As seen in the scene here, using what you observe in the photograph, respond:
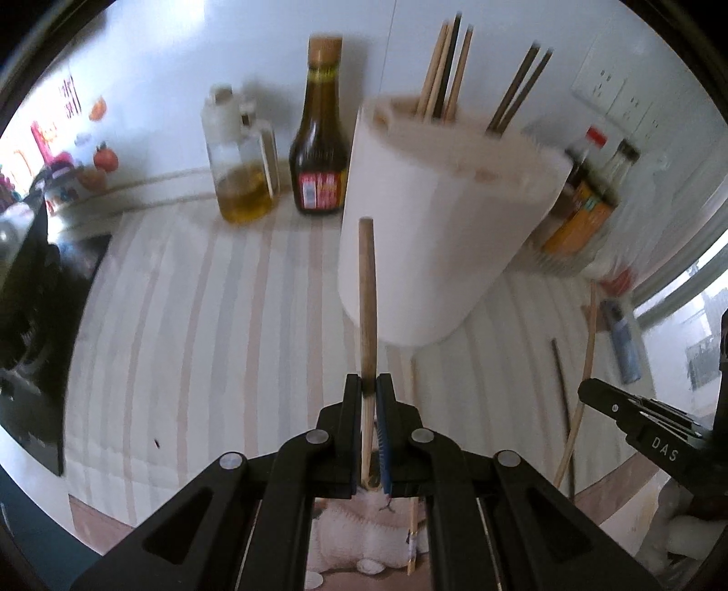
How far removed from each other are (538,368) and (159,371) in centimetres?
44.2

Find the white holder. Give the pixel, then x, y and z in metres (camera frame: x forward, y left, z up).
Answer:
[437,227], at (0.142, -0.038, 0.043)

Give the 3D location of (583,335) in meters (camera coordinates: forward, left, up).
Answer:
(0.328, -0.327, -0.041)

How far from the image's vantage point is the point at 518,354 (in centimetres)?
30.0

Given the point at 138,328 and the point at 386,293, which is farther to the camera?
the point at 138,328

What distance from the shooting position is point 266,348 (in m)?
0.269

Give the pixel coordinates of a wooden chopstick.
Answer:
[366,291]

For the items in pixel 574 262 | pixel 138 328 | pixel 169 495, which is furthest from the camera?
pixel 574 262

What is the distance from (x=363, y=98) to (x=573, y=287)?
41.9 cm

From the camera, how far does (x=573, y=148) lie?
0.275 m

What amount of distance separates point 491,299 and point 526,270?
94 millimetres

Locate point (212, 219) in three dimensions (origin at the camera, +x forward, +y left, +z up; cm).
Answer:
(33.4, 21.6, 12.5)

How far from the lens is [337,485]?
0.202ft

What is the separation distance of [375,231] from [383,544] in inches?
10.62

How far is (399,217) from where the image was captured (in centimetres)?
14.7

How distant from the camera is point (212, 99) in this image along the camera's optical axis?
0.192 m

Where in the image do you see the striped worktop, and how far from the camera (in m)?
(205,341), 0.261 m

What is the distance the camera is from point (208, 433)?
0.219 meters

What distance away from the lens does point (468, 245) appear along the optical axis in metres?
0.150

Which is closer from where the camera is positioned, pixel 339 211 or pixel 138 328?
pixel 138 328
